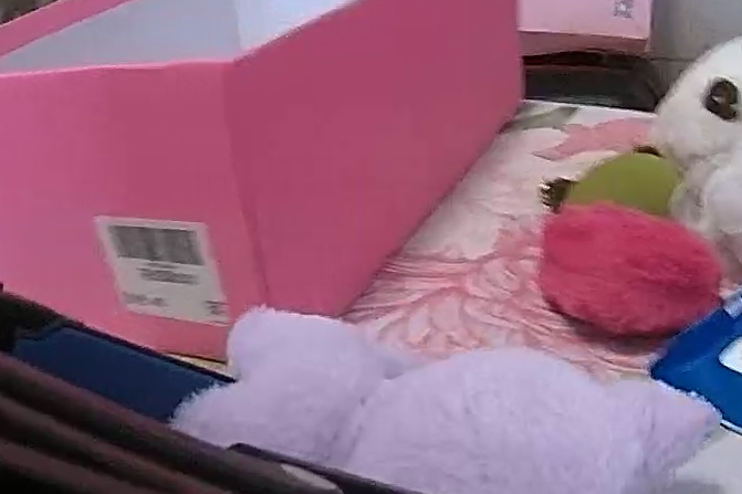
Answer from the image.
**Question:** how far away is the red fluffy ball at 627,272 from the pink box at 216,133
(Unit: mm) Just the number.
**Answer:** 132

**Question:** Teleop here, how wide is the red fluffy ball at 627,272 so I can set the jaws in mm? Just the number.
**Answer:** 41

**Question:** Estimate the actual length of the red fluffy ball at 627,272. (Unit: mm) Just the number.
**Answer:** 63

